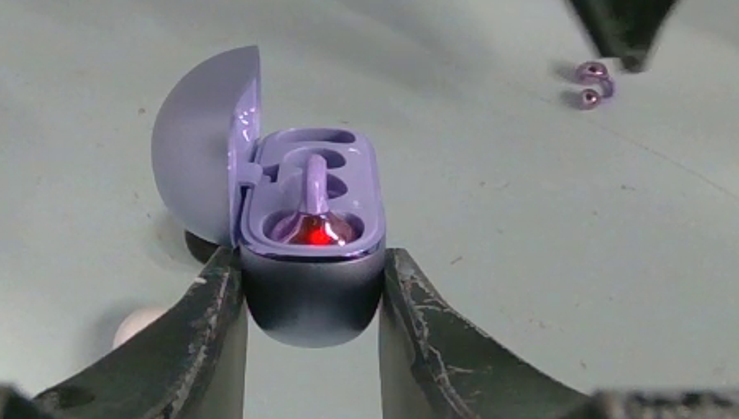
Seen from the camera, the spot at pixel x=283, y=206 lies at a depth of 13 cm.
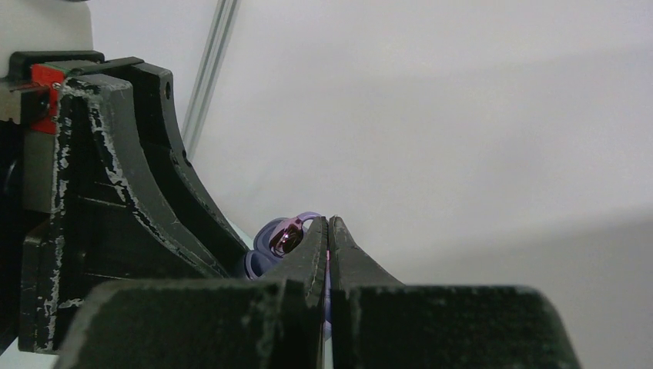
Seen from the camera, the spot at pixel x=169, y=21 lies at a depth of 62 cm.
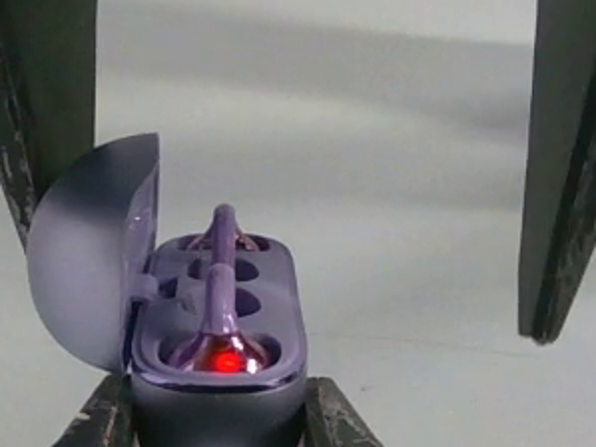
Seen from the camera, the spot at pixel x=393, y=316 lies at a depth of 46 cm.
